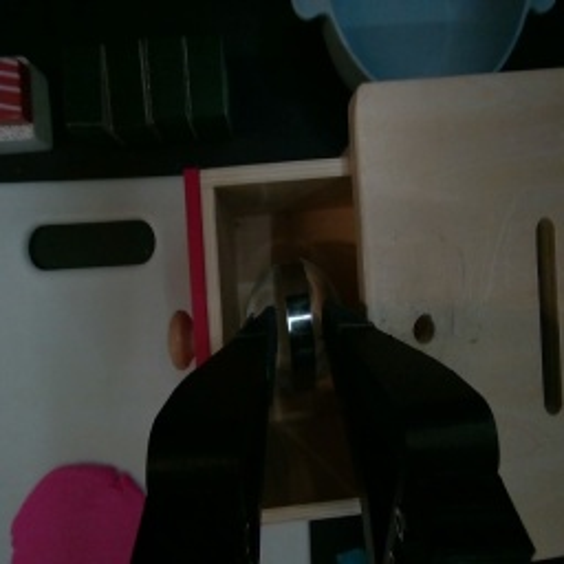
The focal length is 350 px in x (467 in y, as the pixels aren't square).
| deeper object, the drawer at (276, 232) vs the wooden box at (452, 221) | The drawer |
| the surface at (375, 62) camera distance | 26 cm |
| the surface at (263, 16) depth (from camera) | 26 cm |
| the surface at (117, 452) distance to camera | 24 cm |
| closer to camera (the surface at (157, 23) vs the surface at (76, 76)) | The surface at (76, 76) |
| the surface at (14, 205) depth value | 25 cm |
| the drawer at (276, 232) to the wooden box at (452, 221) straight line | 13 cm |
